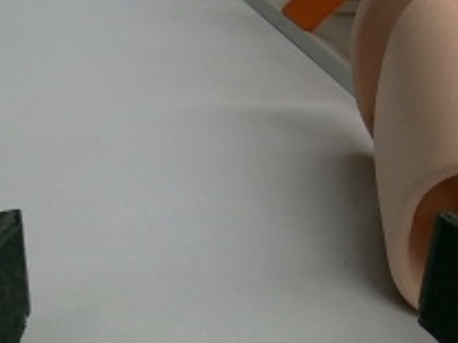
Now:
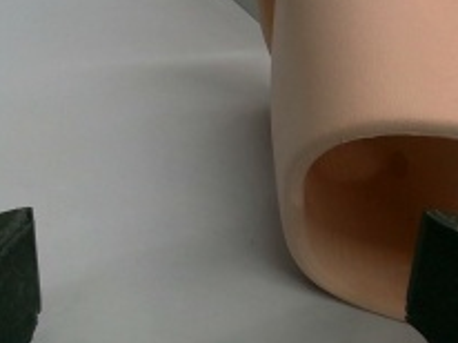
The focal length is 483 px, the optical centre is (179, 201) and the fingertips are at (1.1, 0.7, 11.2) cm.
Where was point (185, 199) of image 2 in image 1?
[284, 223]
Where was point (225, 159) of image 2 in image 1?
[317, 192]
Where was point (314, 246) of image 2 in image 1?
[413, 269]
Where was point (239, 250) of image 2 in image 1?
[333, 270]
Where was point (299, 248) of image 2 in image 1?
[399, 270]
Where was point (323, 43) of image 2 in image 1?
[439, 95]
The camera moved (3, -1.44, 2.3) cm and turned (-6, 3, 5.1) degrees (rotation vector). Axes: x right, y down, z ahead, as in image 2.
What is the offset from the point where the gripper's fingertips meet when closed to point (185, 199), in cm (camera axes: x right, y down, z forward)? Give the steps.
In image 1: (284, 223)
Lens distortion: small
Corrected for the turn = (284, 223) rotated by (6, -3, -5.1) degrees = (257, 164)
Disparity in x = 257 - 185 = 72 px
Pixels from centre = 257 - 179 = 78 px
Depth = (focal length × move right - pixels from centre × move ahead) / disparity = (483 × 3 - 78 × 2.3) / 72 = (1449 - 179.4) / 72 = 1269.6 / 72 = 17.6 cm
Right of the camera = (x - centre x) × depth / focal length = (185 - 179) × 17.6 / 483 = 0.2 cm
Down from the camera = (y - centre y) × depth / focal length = (199 - 201) × 17.6 / 483 = -0.1 cm
From the fingertips = (right, down, depth) - fingertips = (0.2, -0.1, 17.6) - (1.1, 0.7, 11.2) = (-0.9, -0.8, 6.4) cm
Would closing now pinch that exact spot? no
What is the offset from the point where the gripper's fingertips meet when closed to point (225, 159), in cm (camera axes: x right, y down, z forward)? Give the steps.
In image 1: (317, 192)
Lens distortion: small
Corrected for the turn = (317, 192) rotated by (6, -3, -5.1) degrees = (288, 131)
Disparity in x = 288 - 225 = 63 px
Pixels from centre = 288 - 179 = 109 px
Depth = (focal length × move right - pixels from centre × move ahead) / disparity = (483 × 3 - 109 × 2.3) / 63 = (1449 - 250.7) / 63 = 1198.3 / 63 = 19.0 cm
Right of the camera = (x - centre x) × depth / focal length = (225 - 179) × 19.0 / 483 = 1.8 cm
Down from the camera = (y - centre y) × depth / focal length = (159 - 201) × 19.0 / 483 = -1.7 cm
From the fingertips = (right, down, depth) - fingertips = (1.8, -1.7, 19.0) - (1.1, 0.7, 11.2) = (0.7, -2.4, 7.8) cm
Would closing now pinch that exact spot? no
